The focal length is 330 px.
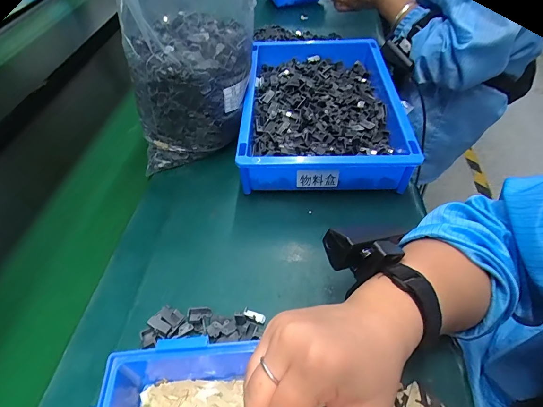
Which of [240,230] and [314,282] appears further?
[240,230]

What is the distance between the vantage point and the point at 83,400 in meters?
0.28

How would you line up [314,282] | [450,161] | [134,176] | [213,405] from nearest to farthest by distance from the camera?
[213,405] → [314,282] → [134,176] → [450,161]

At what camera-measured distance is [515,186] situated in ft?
0.96

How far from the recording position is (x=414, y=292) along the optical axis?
0.24 meters

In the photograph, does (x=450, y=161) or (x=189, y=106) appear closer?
(x=189, y=106)

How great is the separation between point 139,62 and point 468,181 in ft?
4.72

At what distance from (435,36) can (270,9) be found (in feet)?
1.48

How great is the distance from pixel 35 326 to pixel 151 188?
0.21 m

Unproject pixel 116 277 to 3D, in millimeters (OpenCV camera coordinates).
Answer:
(-167, 80, 356)

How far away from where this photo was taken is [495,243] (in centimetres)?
28.6

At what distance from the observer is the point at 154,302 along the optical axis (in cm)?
33.8

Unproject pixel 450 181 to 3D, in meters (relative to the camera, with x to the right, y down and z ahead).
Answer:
(0.757, -0.095, 1.405)

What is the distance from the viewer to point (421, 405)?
0.27m

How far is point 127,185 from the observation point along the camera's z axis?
470 mm

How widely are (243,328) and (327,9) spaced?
0.75m

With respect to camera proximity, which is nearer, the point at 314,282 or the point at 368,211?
the point at 314,282

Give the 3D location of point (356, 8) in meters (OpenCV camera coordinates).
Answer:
(0.161, -0.373, 0.634)

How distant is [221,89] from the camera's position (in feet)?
1.30

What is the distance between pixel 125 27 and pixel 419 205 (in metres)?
0.40

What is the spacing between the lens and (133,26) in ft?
1.21

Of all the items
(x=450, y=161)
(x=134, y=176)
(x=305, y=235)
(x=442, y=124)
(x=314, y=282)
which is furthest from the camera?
(x=450, y=161)

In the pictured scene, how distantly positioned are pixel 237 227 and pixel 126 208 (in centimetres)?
15.3
